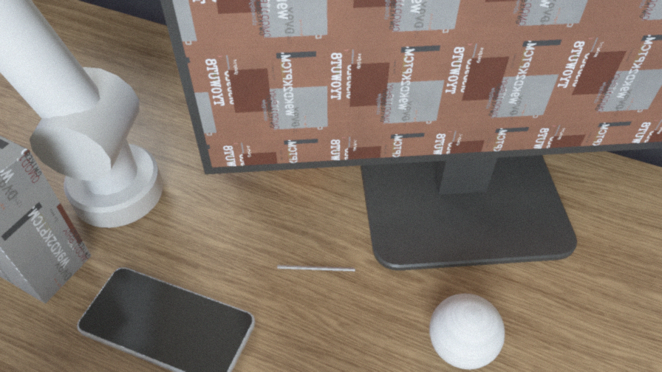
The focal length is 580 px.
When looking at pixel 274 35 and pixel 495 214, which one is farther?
pixel 495 214

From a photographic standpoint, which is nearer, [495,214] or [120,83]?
[120,83]

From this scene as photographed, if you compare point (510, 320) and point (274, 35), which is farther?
point (510, 320)

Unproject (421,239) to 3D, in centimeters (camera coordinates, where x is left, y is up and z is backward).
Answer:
(-9.7, -5.7, -62.0)

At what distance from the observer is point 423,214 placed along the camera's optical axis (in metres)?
0.641

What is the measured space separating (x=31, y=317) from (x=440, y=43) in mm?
468

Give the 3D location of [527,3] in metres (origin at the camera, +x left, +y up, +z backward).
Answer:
(-0.155, 0.144, -0.458)

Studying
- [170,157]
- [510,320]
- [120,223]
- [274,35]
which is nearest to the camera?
[274,35]

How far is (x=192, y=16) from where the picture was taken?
44.4cm

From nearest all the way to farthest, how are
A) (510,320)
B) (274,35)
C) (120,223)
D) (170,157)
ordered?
(274,35), (510,320), (120,223), (170,157)

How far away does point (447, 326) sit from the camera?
50.6 cm

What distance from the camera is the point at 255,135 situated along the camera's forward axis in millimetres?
548

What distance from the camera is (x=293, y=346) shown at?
55.4 centimetres

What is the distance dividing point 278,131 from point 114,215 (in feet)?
0.702

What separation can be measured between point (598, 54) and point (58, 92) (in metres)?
0.479

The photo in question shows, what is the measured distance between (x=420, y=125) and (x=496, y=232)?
0.158 metres

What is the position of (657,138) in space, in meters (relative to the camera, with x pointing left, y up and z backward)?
(-0.336, 0.049, -0.597)

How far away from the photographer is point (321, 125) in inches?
21.47

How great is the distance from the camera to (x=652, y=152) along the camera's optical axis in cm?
77.1

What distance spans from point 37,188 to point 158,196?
159mm

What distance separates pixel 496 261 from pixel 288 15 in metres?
0.333

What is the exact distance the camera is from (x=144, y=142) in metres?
0.723

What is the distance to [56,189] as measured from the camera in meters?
0.675
